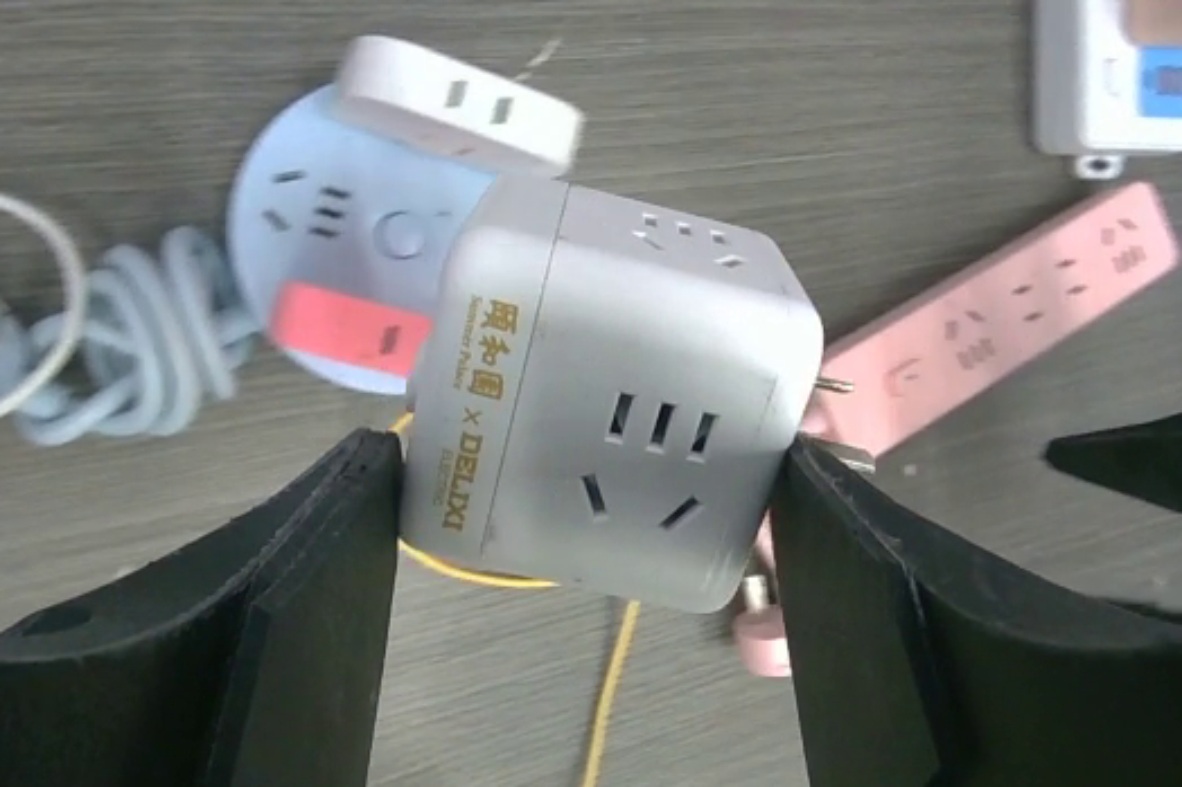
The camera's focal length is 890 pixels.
Prompt: If I tell a helper to swap the pink power strip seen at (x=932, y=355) with the white cube plug adapter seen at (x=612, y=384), in which direction would they carry the pink power strip across the image, left or right?
Response: left

Prompt: Flicking between left and right images of a stereo camera here, which would appear to jump less: the white cube plug adapter or the pink power strip?
Response: the pink power strip

Prompt: With only the camera's flash lighting them and equally reflective surfaces, which should I tell someone will look brighter, the pink power strip or the white cube plug adapter?
Response: the white cube plug adapter

Prompt: Reading this photo left to right like a line of text, which comes first, the white cube plug adapter or the pink power strip?
Response: the white cube plug adapter

